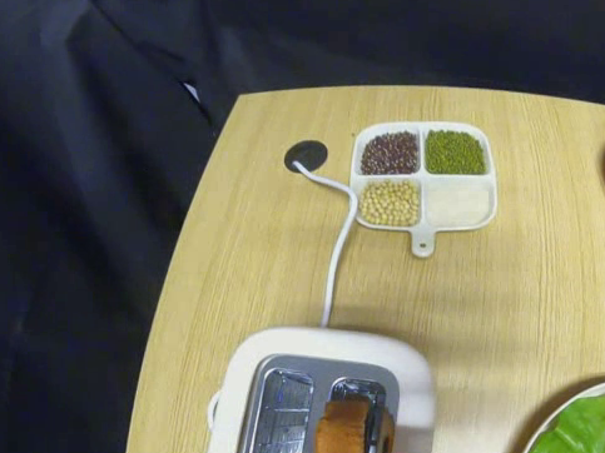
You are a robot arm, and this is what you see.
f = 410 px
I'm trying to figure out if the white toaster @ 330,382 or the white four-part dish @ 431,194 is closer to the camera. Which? white toaster
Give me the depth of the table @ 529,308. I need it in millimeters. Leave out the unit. 349
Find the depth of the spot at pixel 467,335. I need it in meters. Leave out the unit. 0.352
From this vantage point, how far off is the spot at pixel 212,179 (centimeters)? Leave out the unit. 55.9
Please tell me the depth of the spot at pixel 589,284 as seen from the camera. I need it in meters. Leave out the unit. 0.343
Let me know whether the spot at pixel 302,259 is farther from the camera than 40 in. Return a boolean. false
